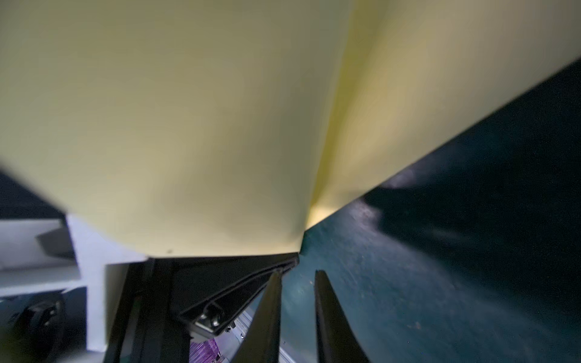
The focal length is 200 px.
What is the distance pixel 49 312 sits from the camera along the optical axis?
0.09 meters

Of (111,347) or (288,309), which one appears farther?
(288,309)

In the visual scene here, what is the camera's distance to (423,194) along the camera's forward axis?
0.08 metres

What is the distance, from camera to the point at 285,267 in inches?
5.74

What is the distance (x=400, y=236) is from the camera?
0.09m

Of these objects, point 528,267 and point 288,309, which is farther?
point 288,309

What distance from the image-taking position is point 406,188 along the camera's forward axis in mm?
82

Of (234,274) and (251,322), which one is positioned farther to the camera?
(234,274)

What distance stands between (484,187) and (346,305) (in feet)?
0.36

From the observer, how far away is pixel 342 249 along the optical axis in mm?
119

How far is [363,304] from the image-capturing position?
4.86 inches

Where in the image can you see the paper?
[188,125]

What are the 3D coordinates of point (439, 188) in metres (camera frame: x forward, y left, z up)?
(0.074, -0.054, -0.007)

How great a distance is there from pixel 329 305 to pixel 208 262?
0.08 meters

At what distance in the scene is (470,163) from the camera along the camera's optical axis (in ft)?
0.21

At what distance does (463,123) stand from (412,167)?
0.068 ft

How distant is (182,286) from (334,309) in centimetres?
8.4

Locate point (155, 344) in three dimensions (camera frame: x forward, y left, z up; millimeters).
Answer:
(94, 63, -76)
